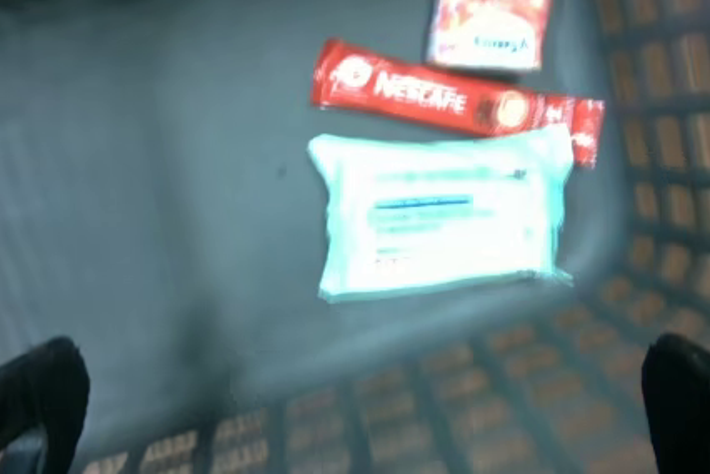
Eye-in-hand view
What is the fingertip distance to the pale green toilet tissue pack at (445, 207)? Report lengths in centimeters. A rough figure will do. 19
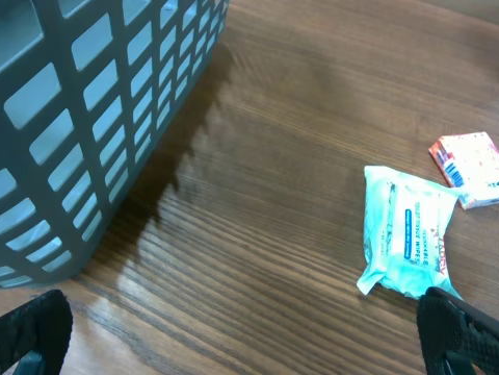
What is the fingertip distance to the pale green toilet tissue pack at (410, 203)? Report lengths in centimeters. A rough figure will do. 23
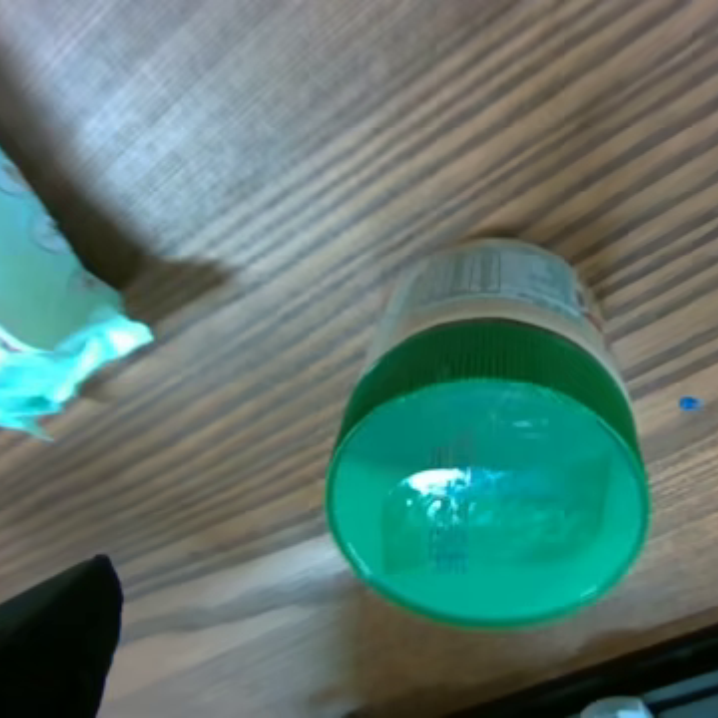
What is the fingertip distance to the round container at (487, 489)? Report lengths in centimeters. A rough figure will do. 3
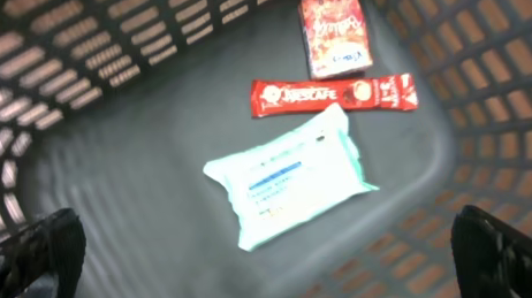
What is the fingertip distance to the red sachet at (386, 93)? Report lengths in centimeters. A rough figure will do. 28
